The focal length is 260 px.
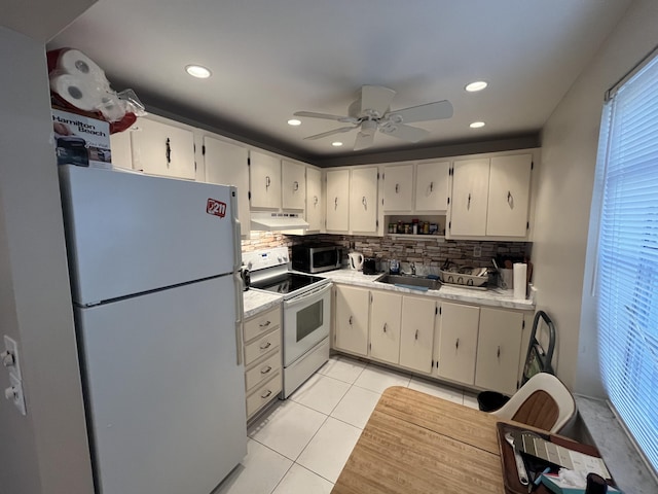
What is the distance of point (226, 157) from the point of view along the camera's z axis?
2.14 m

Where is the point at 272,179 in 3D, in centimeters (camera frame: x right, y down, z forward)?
(-56, -67, 259)

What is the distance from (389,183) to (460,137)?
0.82m

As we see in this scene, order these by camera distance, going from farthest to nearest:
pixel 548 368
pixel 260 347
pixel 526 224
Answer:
pixel 526 224 > pixel 260 347 > pixel 548 368

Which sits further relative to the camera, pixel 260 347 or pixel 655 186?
pixel 260 347

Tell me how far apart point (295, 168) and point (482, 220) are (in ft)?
6.55

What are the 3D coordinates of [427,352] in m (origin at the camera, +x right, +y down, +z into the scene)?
(0.97, 1.04, 2.56)

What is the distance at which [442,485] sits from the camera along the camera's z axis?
0.86 metres

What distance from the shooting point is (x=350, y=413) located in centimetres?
220

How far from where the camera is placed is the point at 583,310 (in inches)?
49.4

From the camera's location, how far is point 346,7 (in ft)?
3.38

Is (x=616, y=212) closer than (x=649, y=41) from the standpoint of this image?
No

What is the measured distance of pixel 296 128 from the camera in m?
2.42

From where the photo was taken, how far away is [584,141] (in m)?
1.37

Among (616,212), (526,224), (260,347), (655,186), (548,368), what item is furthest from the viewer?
(526,224)

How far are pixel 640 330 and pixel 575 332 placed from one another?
0.40 m

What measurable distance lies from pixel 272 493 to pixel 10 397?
53.8 inches

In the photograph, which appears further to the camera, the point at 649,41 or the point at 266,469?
the point at 266,469

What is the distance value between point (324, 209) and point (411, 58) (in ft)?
6.96

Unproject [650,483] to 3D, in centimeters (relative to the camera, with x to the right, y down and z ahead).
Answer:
(106, 78, 86)

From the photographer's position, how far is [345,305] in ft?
9.55

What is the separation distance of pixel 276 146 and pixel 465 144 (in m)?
2.11

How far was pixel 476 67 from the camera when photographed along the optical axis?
1.44 meters
